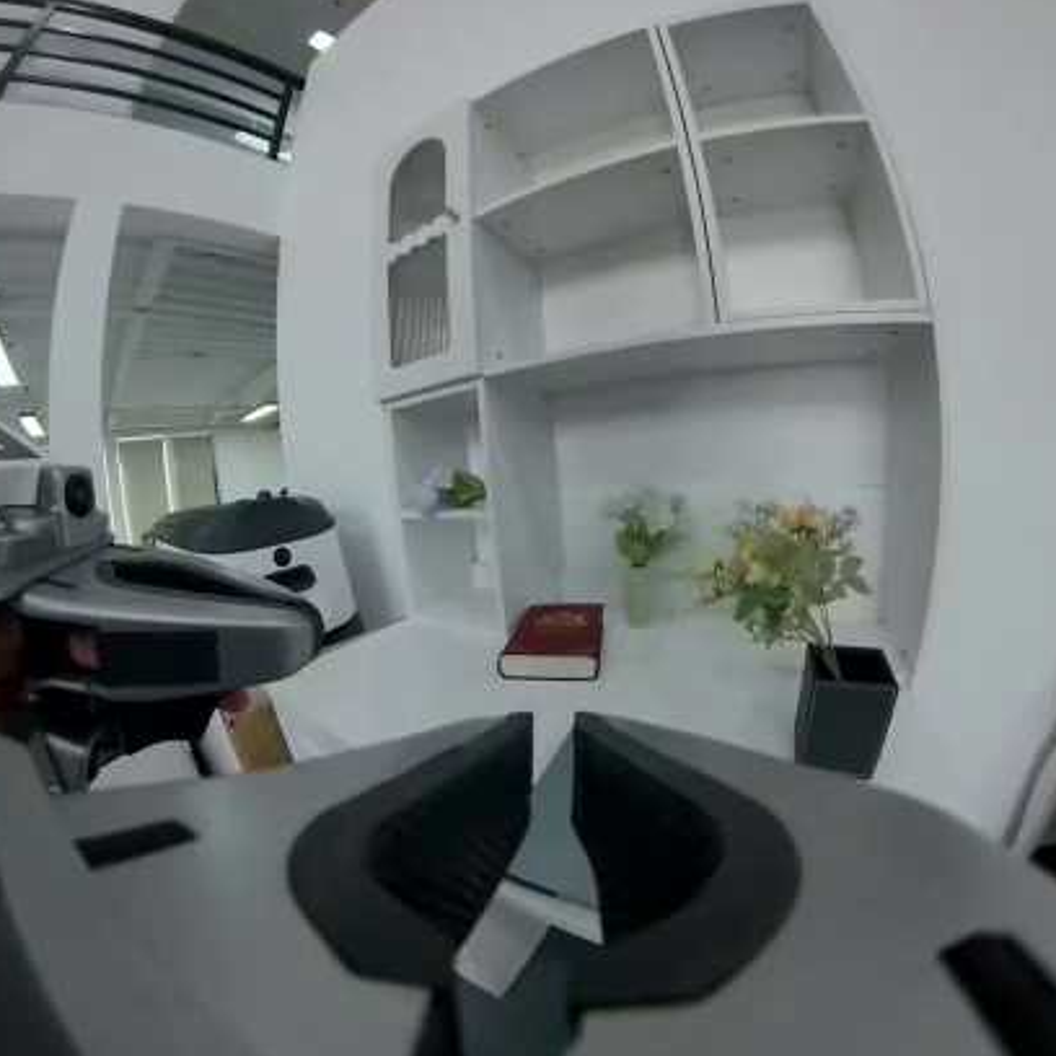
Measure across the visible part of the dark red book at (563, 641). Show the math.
True size ≈ 15.3 cm
Endpoints: (511, 641), (601, 641)
Size in the image = 601 - 511 = 90 px
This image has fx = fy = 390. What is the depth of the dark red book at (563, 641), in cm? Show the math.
Depth = focal length × true size / size in the image = 390 × 15.3 / 90 = 66.3 cm
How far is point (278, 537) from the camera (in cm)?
94.6
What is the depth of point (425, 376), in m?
0.725
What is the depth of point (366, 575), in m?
1.391
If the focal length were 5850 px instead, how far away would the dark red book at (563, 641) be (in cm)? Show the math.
Depth = focal length × true size / size in the image = 5850 × 15.3 / 90 = 994.5 cm
